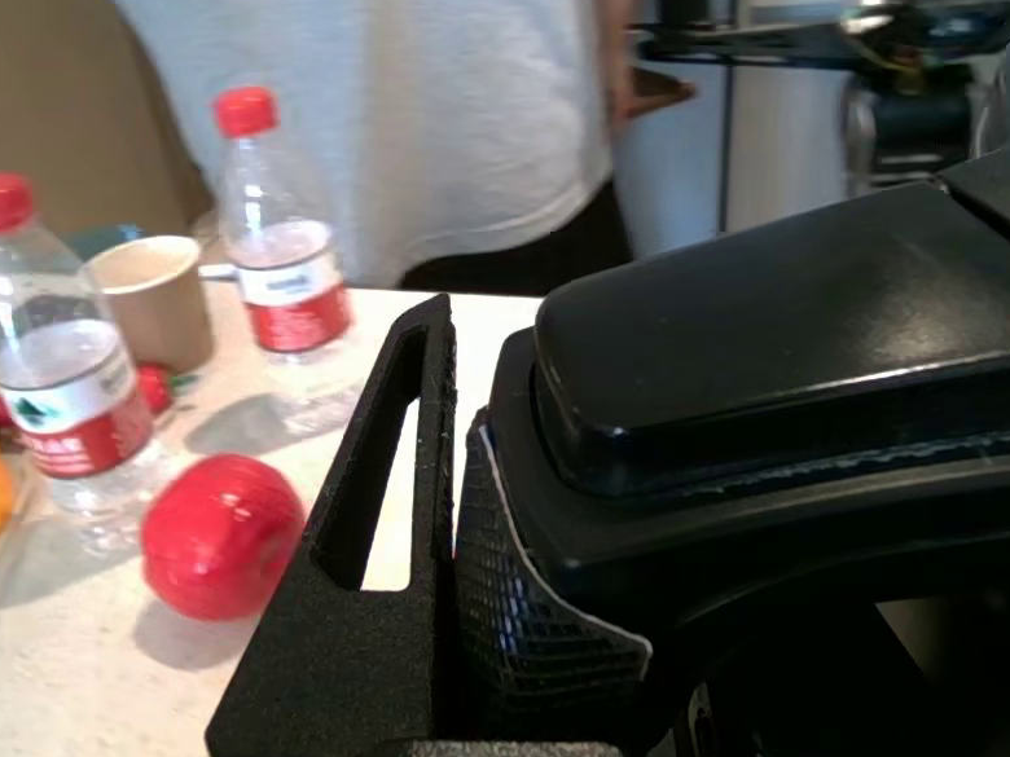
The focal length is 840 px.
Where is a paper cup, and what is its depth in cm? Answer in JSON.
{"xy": [156, 302], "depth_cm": 55.0}
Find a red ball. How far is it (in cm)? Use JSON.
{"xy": [223, 536], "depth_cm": 38.6}
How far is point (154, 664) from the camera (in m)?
0.40
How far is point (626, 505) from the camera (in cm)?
6.8
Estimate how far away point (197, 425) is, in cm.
56.2
